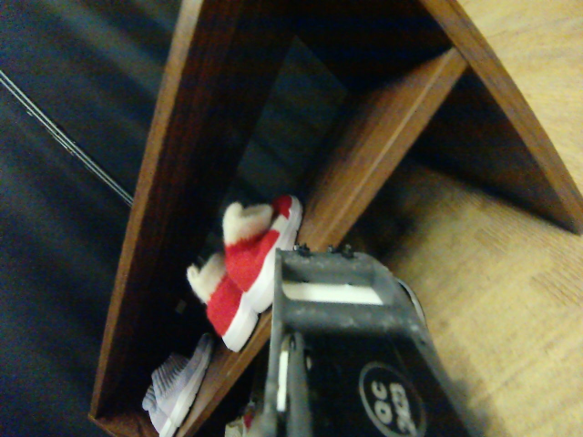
I'd like the distance from the camera to the surface at (437, 171). -> ~10.8 inches
Please tell me the depth of the surface at (115, 364) as seen from the camera. -> ~11.6 inches
How far from the camera would you say the surface at (151, 355) is? -> ~15.5 inches
Check whether the distance from the camera to the surface at (118, 366) is below 7 inches. -> No
Of the surface at (172, 336) and the surface at (178, 417), which lies nearer to the camera? -> The surface at (178, 417)
Quick check: how far is the surface at (118, 366) from the surface at (178, 417)? -> ~3.8 inches
dist the surface at (151, 355) to the surface at (172, 336)? -> ~1.5 inches
